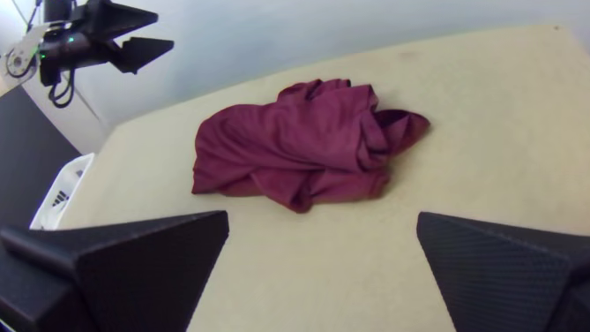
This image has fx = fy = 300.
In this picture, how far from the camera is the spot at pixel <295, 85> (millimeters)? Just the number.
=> 464
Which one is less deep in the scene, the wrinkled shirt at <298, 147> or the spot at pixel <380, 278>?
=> spot at pixel <380, 278>
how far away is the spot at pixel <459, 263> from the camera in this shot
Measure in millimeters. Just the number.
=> 73
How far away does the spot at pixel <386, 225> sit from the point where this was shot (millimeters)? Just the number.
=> 296
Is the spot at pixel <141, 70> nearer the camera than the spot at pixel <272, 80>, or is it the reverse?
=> spot at pixel <272, 80>
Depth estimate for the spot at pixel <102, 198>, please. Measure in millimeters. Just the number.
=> 623
